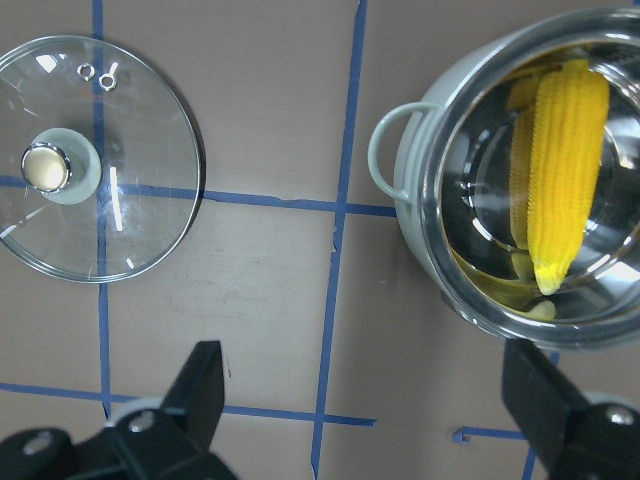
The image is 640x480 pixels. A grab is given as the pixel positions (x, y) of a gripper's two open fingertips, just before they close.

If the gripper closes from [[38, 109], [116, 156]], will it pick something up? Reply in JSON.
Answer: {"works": false, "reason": "slips"}

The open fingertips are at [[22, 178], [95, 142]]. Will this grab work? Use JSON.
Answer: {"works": true}

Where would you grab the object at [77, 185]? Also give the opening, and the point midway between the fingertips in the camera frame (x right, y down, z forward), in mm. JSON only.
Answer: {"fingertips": [[24, 183], [97, 143]], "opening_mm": 82, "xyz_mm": [-243, -68, 424]}

